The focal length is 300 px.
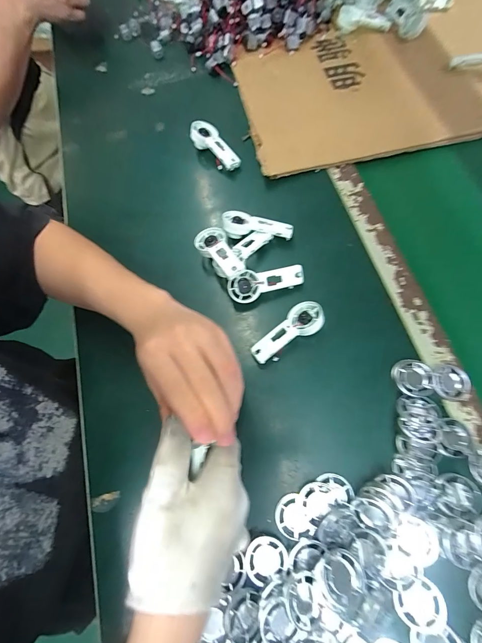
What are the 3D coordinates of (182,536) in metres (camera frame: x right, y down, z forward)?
(-0.036, 0.138, 0.184)

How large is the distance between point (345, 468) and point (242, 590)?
0.495 feet

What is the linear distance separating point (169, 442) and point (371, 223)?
38.4 cm

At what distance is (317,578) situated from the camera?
0.806 feet

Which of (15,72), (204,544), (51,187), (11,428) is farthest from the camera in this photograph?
(51,187)

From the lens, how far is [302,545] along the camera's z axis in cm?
26.3

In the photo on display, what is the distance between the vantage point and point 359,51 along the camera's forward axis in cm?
54.3

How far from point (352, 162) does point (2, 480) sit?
599 mm

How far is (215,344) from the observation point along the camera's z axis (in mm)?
247

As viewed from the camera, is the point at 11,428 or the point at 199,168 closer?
the point at 11,428

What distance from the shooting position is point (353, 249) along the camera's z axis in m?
0.40

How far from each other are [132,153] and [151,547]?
56.0 centimetres

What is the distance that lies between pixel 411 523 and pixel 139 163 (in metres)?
0.61

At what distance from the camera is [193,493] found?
201 mm

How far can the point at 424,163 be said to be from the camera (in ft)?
1.52

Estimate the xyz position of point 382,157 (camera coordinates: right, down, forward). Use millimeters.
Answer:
(227, -256, 470)

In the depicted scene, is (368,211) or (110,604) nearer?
(110,604)

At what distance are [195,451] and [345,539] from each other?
0.17 metres

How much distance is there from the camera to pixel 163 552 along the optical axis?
18.2cm

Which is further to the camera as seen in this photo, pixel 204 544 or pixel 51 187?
pixel 51 187

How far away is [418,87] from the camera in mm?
489

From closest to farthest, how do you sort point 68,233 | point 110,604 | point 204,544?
point 204,544 → point 110,604 → point 68,233

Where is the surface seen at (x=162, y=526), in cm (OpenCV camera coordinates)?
(-5.0, 13.3, 18.7)
